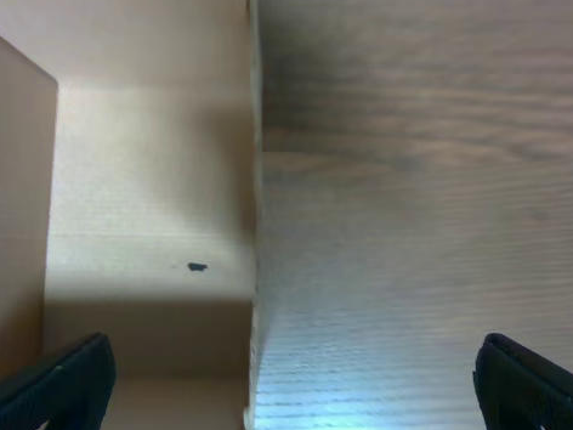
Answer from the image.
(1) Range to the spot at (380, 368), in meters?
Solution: It's roughly 0.242 meters from the lens.
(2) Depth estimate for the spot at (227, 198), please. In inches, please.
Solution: Roughly 9.8 inches.
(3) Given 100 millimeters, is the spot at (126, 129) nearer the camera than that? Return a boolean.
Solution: false
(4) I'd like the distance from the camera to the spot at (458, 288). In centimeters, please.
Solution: Roughly 24.7 centimeters from the viewpoint.
